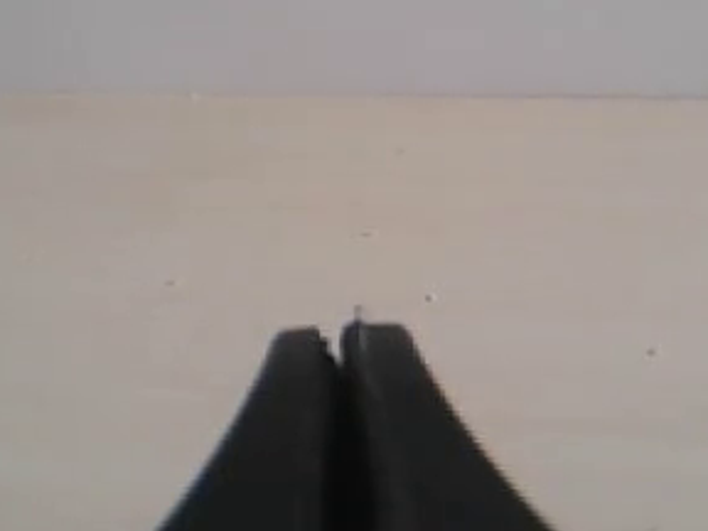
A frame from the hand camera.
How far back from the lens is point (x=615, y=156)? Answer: 623 mm, roughly.
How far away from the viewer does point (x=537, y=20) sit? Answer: That's 653 mm.
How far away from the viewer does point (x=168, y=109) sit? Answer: Roughly 693 mm.
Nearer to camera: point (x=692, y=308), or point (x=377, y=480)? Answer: Point (x=377, y=480), I think.
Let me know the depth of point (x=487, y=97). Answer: Roughly 686 mm.
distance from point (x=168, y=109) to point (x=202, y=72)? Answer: Looks like 29 mm.
